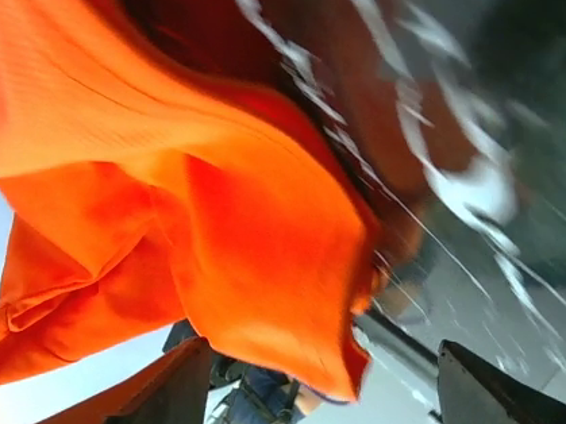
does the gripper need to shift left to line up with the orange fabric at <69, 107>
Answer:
Yes
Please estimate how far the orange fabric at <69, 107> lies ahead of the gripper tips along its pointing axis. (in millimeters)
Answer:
14
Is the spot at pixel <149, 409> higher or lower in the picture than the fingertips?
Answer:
Lower
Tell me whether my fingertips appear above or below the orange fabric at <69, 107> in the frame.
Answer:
Below
